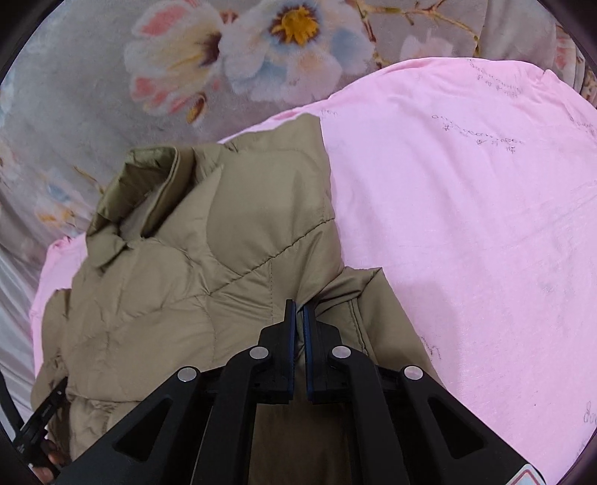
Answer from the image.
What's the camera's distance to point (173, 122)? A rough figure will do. 12 in
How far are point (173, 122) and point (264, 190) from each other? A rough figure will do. 12 in
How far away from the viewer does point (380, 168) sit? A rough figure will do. 6 in
